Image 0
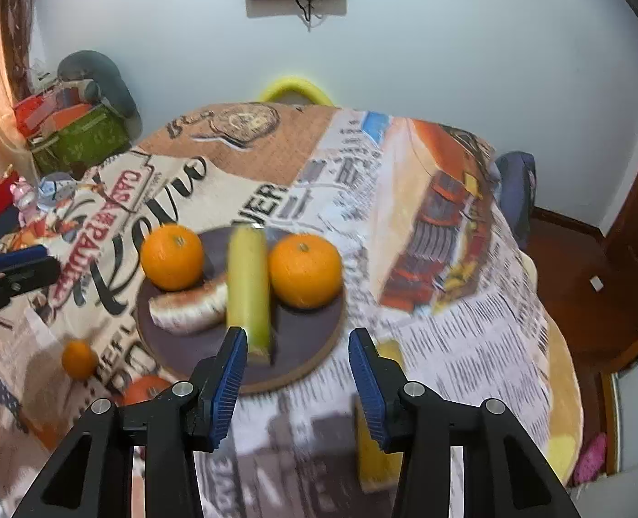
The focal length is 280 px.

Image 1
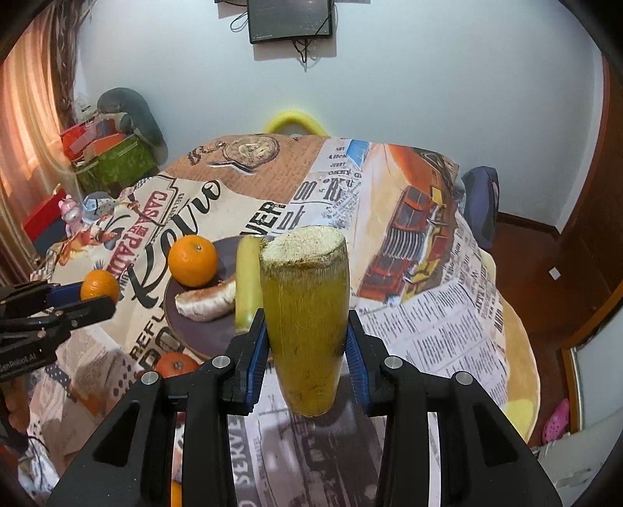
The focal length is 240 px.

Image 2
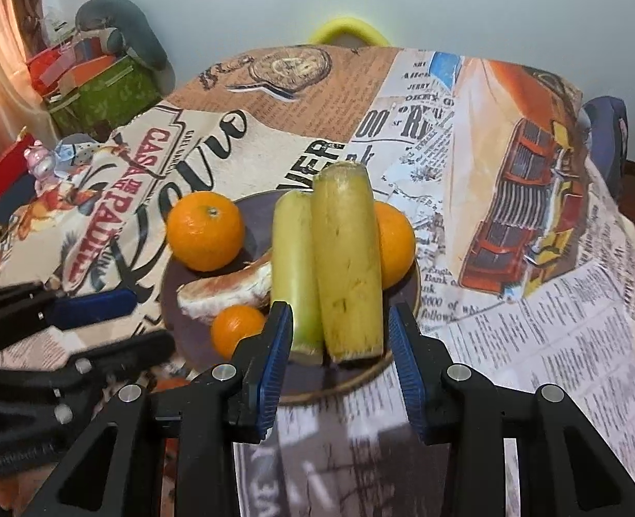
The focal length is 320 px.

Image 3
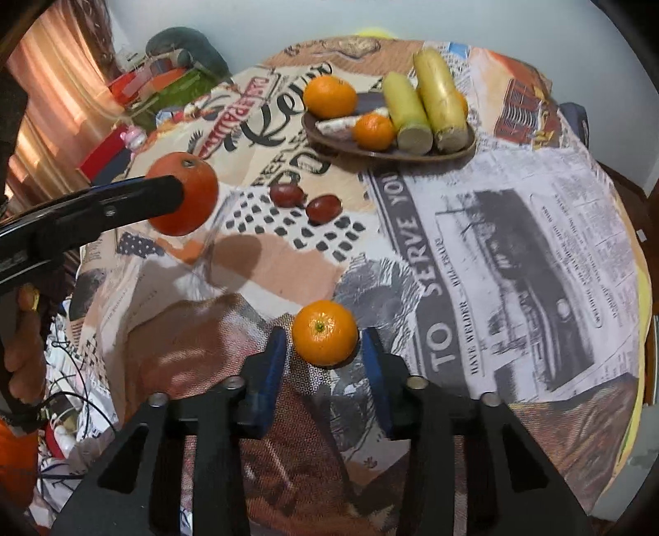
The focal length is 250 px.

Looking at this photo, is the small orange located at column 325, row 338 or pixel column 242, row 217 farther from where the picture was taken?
pixel column 242, row 217

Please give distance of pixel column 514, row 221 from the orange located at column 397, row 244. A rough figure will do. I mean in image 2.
135 mm

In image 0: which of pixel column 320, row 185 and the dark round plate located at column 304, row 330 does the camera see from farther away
pixel column 320, row 185

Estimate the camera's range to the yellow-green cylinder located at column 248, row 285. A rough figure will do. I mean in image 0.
208 mm

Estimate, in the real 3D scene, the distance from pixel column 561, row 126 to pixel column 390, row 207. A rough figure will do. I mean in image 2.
310 mm

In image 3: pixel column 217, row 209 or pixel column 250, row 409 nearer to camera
pixel column 250, row 409

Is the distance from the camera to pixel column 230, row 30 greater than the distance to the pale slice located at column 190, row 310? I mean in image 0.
yep

